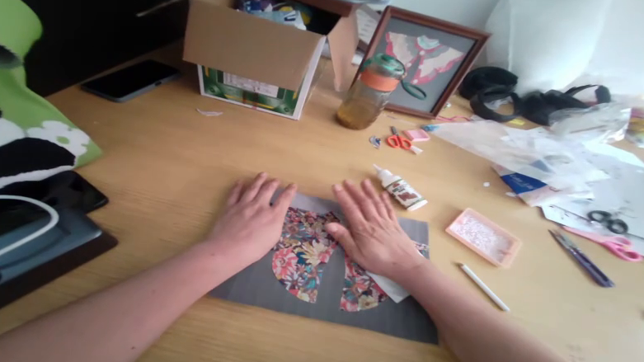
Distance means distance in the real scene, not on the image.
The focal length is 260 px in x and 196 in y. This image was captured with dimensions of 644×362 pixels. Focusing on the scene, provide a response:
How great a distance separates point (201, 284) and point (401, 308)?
0.227 m

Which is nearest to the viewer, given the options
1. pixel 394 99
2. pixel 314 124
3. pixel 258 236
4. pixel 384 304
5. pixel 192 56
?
pixel 258 236

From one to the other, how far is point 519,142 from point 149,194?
0.800 meters

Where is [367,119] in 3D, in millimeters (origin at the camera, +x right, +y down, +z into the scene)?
(85, -159, 520)

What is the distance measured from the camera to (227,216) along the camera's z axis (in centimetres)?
28.7

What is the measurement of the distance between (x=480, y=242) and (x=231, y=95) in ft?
1.730

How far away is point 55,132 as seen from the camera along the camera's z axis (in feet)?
0.854

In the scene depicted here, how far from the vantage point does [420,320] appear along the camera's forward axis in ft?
0.969

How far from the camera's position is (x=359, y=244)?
1.037 feet

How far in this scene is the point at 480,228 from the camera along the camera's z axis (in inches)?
16.94

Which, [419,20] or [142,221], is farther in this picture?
[419,20]

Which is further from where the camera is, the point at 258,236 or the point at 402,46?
the point at 402,46

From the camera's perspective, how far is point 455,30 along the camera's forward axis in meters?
0.545

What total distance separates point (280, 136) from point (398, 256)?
320 mm

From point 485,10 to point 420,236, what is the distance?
37.15 inches

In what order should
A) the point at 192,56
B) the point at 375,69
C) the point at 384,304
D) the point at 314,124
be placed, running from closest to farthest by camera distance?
the point at 384,304 < the point at 192,56 < the point at 375,69 < the point at 314,124

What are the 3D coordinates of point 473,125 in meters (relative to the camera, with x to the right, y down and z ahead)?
(0.363, -0.176, 0.671)

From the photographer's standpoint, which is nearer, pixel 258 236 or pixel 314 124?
pixel 258 236

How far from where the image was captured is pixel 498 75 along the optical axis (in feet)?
2.766

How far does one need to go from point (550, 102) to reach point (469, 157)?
44.2 centimetres

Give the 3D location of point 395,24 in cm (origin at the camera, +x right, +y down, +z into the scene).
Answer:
(13.9, -40.5, 53.9)

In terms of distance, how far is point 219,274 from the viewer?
0.236 m

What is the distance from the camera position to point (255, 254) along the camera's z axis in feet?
0.866
